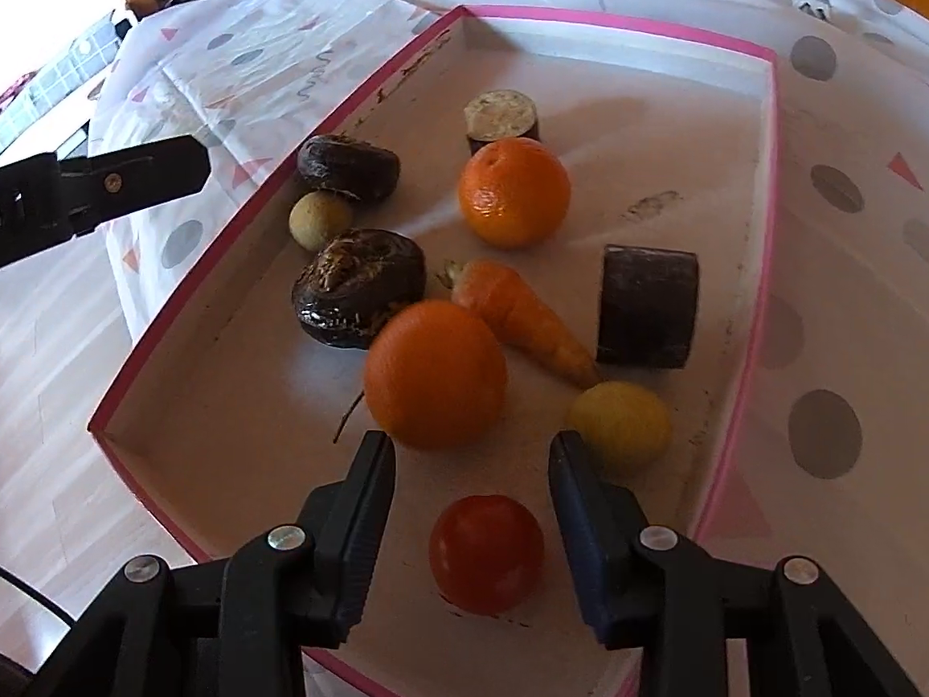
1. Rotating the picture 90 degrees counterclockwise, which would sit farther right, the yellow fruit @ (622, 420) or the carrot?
the yellow fruit
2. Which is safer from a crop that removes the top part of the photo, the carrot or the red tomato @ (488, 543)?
the red tomato
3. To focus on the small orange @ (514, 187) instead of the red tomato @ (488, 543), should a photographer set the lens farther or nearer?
farther
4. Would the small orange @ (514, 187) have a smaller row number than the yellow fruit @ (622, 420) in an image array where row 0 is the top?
yes
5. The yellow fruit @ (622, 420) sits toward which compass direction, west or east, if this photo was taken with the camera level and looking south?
west
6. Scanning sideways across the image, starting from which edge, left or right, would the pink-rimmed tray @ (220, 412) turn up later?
right
